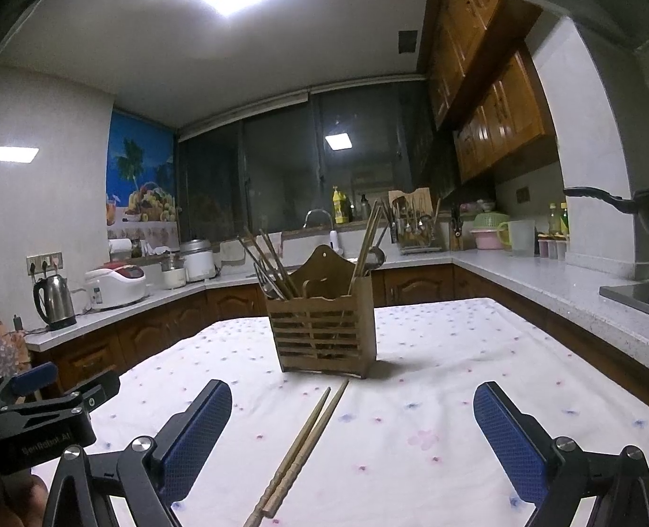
(1) is the camera less than 400 mm away from the flowered tablecloth at x=439, y=399
(Y/N)
Solution: Y
(2) Would you say the slatted wooden utensil holder at x=324, y=328 sits under 200 mm away from the camera? (Y/N)
Solution: N
(3) The slatted wooden utensil holder at x=324, y=328 and the point at x=433, y=95: distance? Answer in a sentence.
Solution: Going straight from the slatted wooden utensil holder at x=324, y=328 to the point at x=433, y=95 covers 2065 mm.
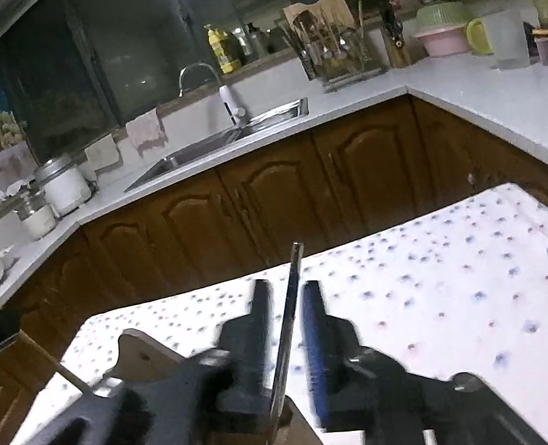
(4) is the camera less than 400 mm away from the point at x=544, y=259
(Y/N)
Solution: Y
(5) Would you say the point at x=104, y=277 sits under 1000 mm away from the camera? (Y/N)
Solution: N
(6) The point at x=544, y=259 and the point at x=334, y=91: distance? Answer in a sentence.
Solution: Going straight from the point at x=544, y=259 to the point at x=334, y=91 covers 1277 mm.
